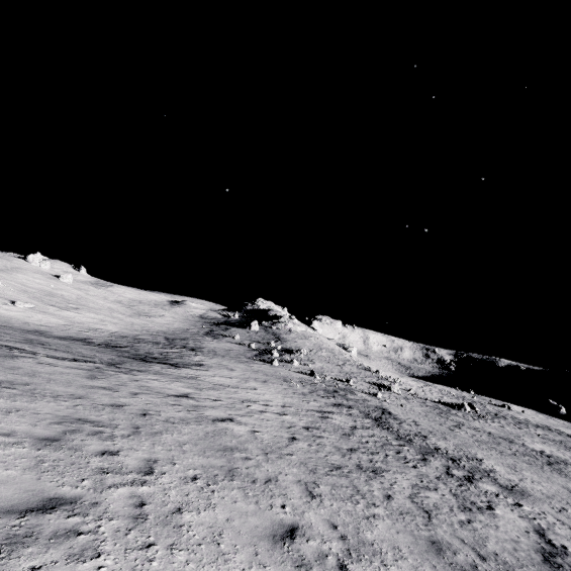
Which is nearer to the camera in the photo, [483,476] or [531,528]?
[531,528]

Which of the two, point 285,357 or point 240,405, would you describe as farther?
point 285,357

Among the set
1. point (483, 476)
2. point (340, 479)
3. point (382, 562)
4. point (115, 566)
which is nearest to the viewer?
point (115, 566)

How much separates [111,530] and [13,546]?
3.99 ft

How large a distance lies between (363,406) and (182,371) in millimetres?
17445

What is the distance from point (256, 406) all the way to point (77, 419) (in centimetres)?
1102

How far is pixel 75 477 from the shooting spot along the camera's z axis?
5708 mm

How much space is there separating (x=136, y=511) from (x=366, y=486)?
305 inches

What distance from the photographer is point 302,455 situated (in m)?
11.8

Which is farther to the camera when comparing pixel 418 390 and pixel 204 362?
pixel 418 390

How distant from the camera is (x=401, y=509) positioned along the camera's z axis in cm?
958

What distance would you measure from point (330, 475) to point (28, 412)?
8.69 metres

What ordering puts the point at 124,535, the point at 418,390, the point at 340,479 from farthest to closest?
the point at 418,390 > the point at 340,479 > the point at 124,535

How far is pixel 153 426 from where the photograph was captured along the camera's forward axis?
9832 millimetres

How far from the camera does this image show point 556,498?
53.9 feet

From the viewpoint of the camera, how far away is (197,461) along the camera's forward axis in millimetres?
8345

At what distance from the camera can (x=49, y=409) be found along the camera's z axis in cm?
844

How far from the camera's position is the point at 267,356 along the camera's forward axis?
6221cm

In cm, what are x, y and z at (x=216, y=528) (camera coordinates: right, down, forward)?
(-120, 422, 569)

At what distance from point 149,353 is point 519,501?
102ft

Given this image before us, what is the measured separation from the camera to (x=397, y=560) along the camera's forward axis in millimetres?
6679

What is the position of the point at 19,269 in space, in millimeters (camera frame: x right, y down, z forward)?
(-59638, -3371, 70528)

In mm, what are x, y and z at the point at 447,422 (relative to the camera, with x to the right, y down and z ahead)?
(17031, 14637, 35174)
